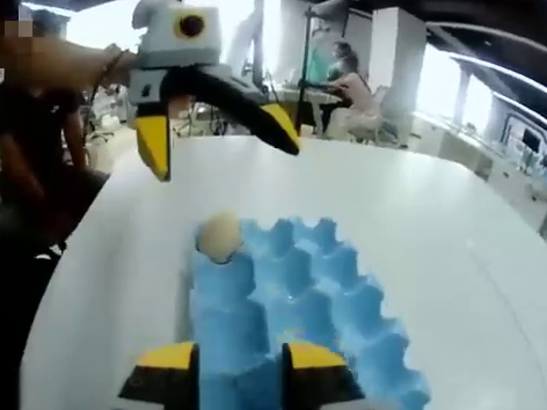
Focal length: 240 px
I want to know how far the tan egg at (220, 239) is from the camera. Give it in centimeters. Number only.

19.5

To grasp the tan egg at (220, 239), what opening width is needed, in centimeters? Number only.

3.4

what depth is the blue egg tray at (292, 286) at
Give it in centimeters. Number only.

17.8

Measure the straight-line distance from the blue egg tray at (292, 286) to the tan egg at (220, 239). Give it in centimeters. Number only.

6.8

